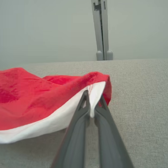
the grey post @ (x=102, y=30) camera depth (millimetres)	669
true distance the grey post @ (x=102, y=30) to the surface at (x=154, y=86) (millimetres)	508
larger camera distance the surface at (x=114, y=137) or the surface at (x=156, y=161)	surface at (x=156, y=161)
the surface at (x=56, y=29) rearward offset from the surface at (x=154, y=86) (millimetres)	437
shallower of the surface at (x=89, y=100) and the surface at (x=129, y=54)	surface at (x=89, y=100)
